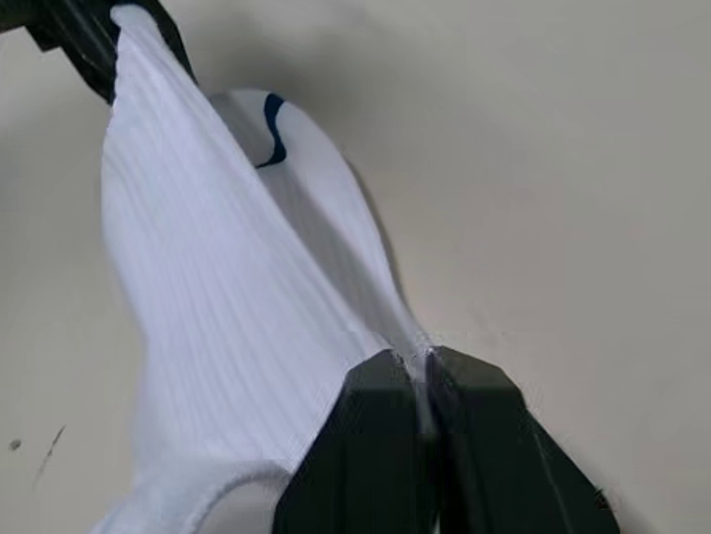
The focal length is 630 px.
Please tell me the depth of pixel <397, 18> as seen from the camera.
26.2 cm
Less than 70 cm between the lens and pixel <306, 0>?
yes
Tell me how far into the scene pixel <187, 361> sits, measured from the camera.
16.0 cm
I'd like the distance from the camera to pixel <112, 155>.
18.4 cm
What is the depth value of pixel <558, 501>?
6.3 cm
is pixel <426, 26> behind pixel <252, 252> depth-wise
yes
